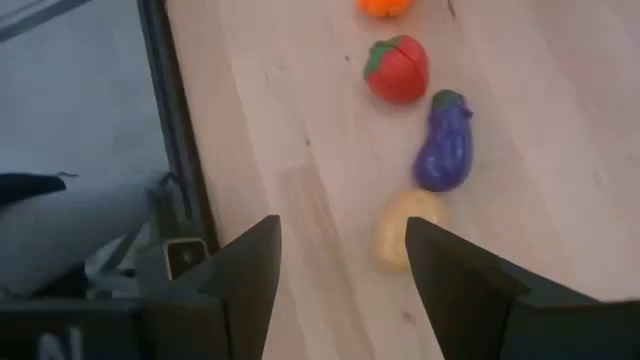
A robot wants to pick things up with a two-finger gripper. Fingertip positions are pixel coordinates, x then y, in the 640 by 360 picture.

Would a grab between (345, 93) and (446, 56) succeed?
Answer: Yes

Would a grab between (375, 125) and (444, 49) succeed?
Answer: Yes

